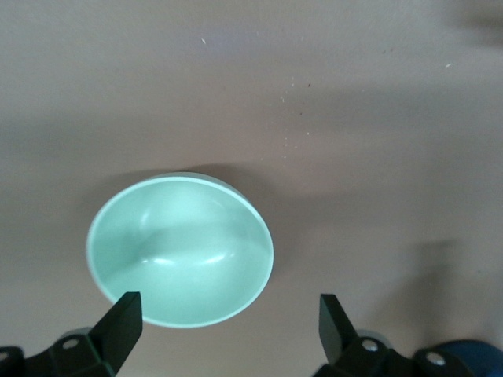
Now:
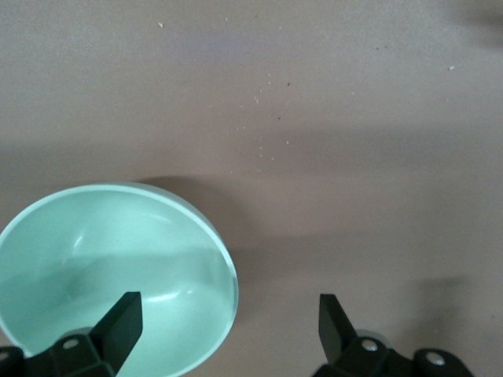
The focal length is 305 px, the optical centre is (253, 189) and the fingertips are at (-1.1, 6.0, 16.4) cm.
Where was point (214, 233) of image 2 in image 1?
[248, 203]
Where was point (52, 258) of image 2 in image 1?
[125, 231]
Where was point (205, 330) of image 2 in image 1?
[245, 284]
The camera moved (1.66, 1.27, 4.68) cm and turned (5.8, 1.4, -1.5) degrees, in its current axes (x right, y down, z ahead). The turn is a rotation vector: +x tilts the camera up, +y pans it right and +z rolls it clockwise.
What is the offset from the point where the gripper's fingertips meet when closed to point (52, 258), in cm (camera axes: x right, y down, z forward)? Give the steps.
In image 1: (125, 231)
Lens distortion: small
With the camera's turn undone = (125, 231) rotated by (-5.8, -1.4, 1.5) degrees = (112, 260)
Disparity in x = 112 - 52 = 60 px
Pixels from centre = 112 - 253 = -141 px
Depth = (focal length * move right - pixels from centre * move ahead) / disparity = (305 * 1.66 - (-141) * 4.68) / 60 = (506.3 - (-659.88)) / 60 = 1166.18 / 60 = 19.4 cm
Right of the camera = (x - centre x) * depth / focal length = (52 - 253) * 19.4 / 305 = -12.8 cm
Down from the camera = (y - centre y) * depth / focal length = (258 - 189) * 19.4 / 305 = 4.4 cm
Offset = (right, down, depth) - fingertips = (-12.8, 4.4, 19.4) - (-1.1, 6.0, 16.4) = (-11.7, -1.6, 3.0) cm
Between the fingers? no
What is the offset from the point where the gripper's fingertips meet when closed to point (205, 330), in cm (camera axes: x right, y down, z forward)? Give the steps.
In image 1: (245, 284)
Lens distortion: small
With the camera's turn undone = (245, 284) rotated by (-5.8, -1.4, 1.5) degrees = (234, 319)
Disparity in x = 234 - 205 = 29 px
Pixels from centre = 234 - 253 = -19 px
Depth = (focal length * move right - pixels from centre * move ahead) / disparity = (305 * 1.66 - (-19) * 4.68) / 29 = (506.3 - (-88.92)) / 29 = 595.22 / 29 = 20.5 cm
Right of the camera = (x - centre x) * depth / focal length = (205 - 253) * 20.5 / 305 = -3.2 cm
Down from the camera = (y - centre y) * depth / focal length = (330 - 189) * 20.5 / 305 = 9.5 cm
Offset = (right, down, depth) - fingertips = (-3.2, 9.5, 20.5) - (-1.1, 6.0, 16.4) = (-2.1, 3.5, 4.1) cm
Between the fingers? no
